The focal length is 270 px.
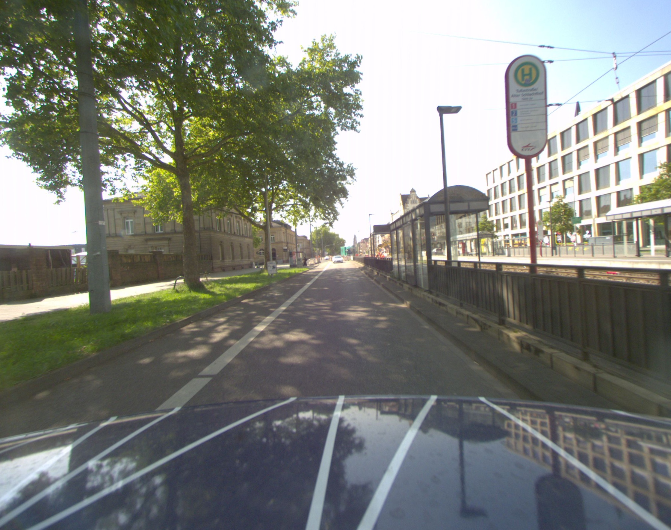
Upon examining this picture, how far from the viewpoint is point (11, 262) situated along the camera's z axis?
14473 millimetres

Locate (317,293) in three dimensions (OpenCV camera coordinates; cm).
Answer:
(-78, 122, 1186)

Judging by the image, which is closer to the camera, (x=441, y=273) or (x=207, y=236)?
(x=441, y=273)

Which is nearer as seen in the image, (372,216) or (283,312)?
(283,312)

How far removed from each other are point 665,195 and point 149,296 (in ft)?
127

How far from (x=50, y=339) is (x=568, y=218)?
4582 cm

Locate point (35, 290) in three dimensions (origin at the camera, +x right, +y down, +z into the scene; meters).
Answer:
(-15.26, 1.30, 14.31)

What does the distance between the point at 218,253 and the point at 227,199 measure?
13.6 metres

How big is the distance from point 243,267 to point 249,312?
37026 mm

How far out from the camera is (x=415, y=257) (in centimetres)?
873

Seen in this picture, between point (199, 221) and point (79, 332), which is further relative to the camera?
point (199, 221)

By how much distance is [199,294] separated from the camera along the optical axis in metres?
12.4

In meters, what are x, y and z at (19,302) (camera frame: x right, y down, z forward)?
(-15.21, 1.78, 13.57)

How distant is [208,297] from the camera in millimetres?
11246

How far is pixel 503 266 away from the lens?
67.6ft

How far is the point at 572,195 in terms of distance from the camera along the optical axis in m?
40.6

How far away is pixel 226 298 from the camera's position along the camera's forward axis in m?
10.3

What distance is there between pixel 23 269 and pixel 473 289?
20.5 m

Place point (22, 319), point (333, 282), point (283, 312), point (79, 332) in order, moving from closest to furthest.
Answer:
1. point (79, 332)
2. point (283, 312)
3. point (22, 319)
4. point (333, 282)

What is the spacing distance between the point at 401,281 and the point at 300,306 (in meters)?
4.47

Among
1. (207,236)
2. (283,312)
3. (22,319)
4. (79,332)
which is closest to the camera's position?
(79,332)

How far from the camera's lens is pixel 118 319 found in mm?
7851

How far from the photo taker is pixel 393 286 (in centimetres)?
1202
